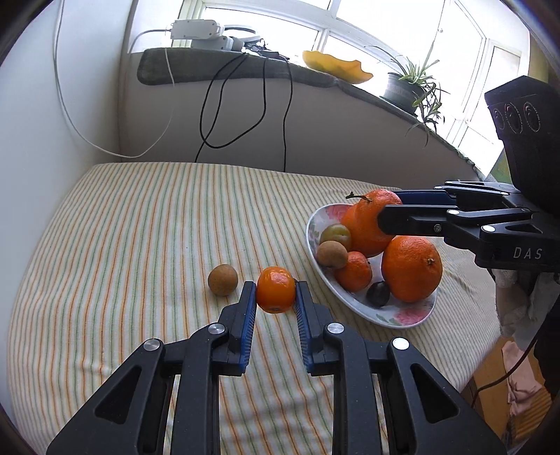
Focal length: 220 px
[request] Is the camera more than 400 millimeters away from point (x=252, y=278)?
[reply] No
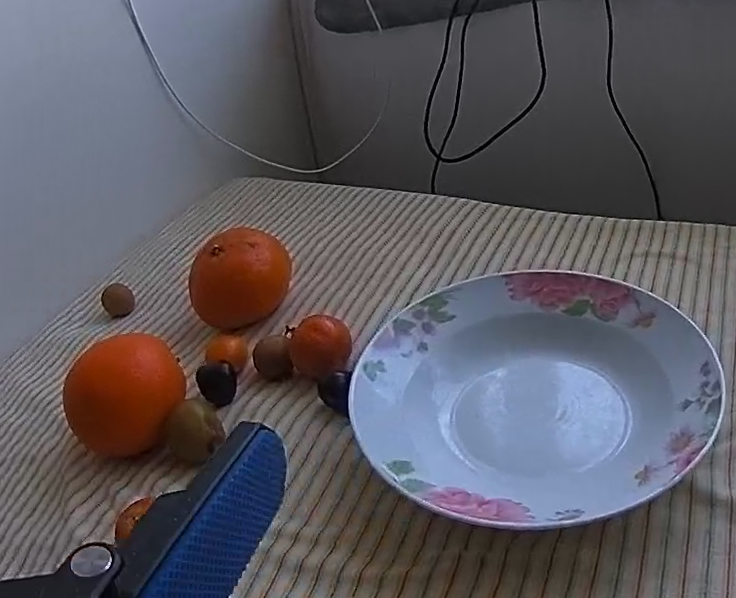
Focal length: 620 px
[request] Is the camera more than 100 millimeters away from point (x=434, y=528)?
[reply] Yes
